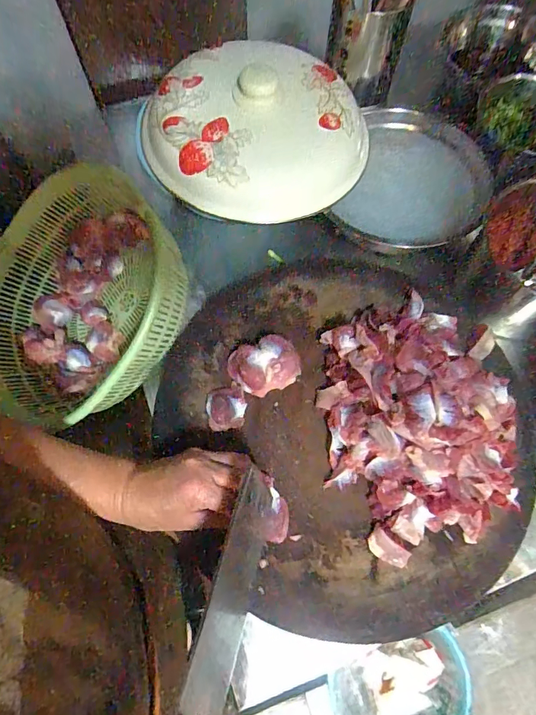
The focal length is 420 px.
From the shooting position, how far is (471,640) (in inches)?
42.95

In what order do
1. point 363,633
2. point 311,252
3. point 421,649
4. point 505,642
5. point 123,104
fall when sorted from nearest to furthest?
1. point 363,633
2. point 311,252
3. point 123,104
4. point 421,649
5. point 505,642

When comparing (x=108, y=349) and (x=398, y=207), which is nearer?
(x=108, y=349)

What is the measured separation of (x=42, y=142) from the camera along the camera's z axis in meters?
0.634

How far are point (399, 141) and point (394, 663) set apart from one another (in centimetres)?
97.2

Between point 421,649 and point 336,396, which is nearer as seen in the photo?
point 336,396

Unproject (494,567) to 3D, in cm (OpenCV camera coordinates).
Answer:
(20.9, 19.4, 39.0)

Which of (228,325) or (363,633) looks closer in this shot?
(363,633)

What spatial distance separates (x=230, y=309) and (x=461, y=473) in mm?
305

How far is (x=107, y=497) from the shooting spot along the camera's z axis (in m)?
0.359

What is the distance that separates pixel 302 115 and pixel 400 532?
45.0 cm

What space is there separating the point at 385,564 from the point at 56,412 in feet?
1.216

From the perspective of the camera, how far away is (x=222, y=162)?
45.7 cm

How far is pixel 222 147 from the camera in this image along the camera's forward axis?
455mm

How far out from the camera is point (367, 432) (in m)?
0.404

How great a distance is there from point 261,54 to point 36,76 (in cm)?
28.2

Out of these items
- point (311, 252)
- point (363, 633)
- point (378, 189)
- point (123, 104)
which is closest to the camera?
point (363, 633)

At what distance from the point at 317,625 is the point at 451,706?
2.358 feet

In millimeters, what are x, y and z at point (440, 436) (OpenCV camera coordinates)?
(155, 71, 380)

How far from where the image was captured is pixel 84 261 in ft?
1.804

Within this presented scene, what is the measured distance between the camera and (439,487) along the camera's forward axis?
1.307 feet

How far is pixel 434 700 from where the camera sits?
855 mm

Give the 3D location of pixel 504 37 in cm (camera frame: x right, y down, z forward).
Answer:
(37.5, -50.6, 66.9)
